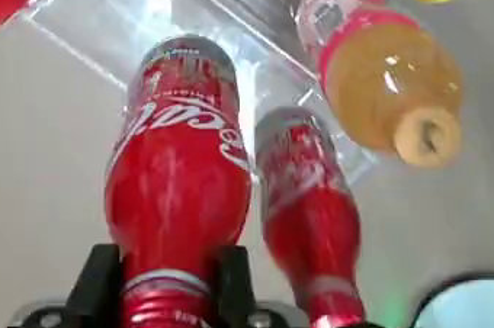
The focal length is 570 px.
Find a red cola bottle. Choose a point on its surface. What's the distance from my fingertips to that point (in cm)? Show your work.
Where the fingertips would meet: at (171, 273), depth ≈ 15.6 cm
Red cola bottle: at (179, 190), depth ≈ 16.6 cm
Ahead = object depth − fingertip depth = 16.6 − 15.6 = 1.0 cm
Right of the fingertips ≈ 0.2 cm
Down from the fingertips ≈ -2.1 cm
Straight-line distance = √(ahead² + right² + down²) = √(1.0² + 0.2² + (-2.1)²) = 2.3 cm
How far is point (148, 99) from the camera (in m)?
0.212
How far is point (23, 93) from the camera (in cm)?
56.1
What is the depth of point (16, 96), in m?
0.563
